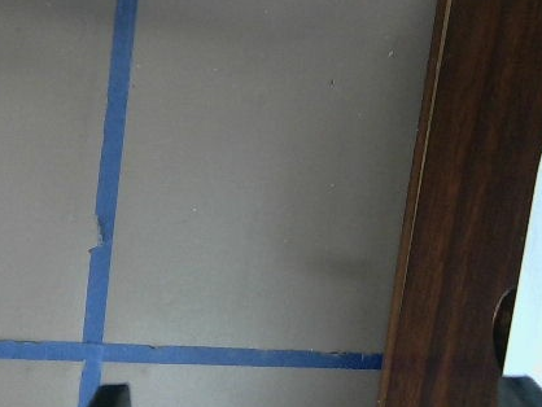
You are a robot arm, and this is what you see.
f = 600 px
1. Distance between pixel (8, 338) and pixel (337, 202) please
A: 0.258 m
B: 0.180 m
B
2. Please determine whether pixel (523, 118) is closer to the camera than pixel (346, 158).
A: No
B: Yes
B
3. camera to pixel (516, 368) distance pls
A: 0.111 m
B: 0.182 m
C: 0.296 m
B
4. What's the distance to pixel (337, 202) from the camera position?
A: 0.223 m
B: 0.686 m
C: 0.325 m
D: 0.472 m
C
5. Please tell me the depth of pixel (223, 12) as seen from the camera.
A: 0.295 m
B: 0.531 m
A
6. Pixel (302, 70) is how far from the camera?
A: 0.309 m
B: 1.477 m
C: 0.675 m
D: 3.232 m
A
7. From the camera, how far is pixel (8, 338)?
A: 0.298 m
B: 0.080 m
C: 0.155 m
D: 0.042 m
A
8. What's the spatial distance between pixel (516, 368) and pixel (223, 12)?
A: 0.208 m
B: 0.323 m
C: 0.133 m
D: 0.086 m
A
